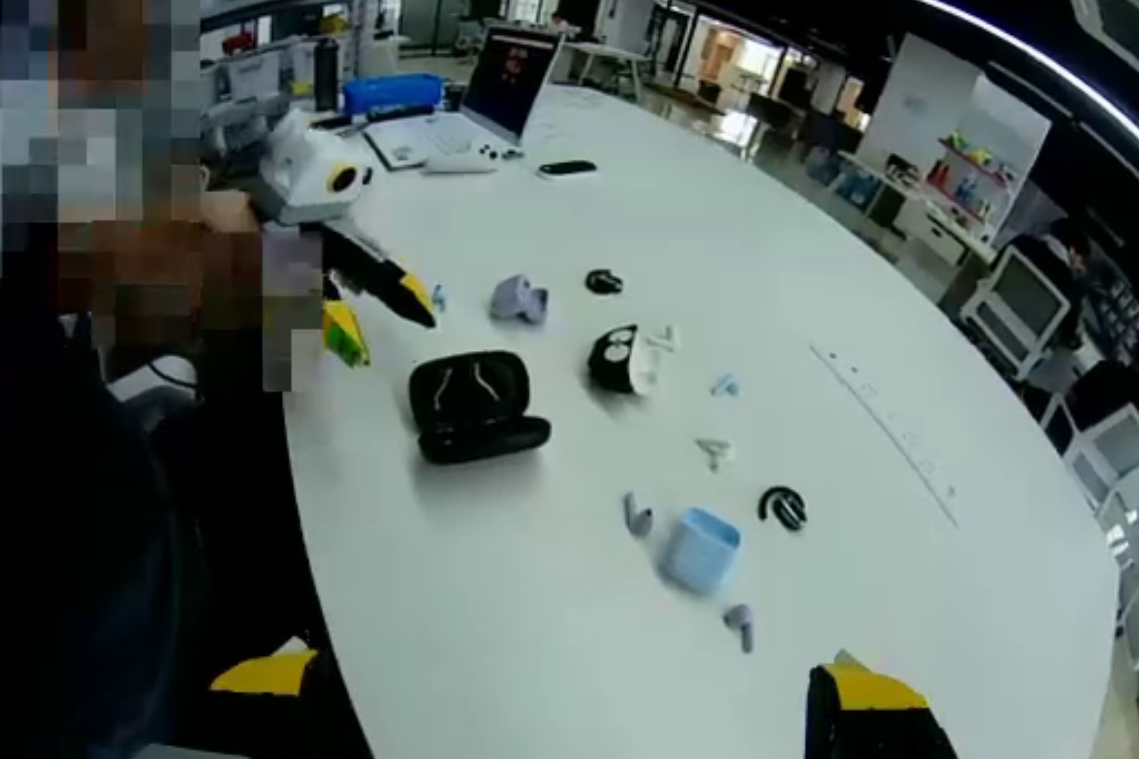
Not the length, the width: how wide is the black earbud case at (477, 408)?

87 millimetres

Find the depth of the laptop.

Estimated at 736 millimetres.

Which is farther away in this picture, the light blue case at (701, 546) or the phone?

Looks like the phone.

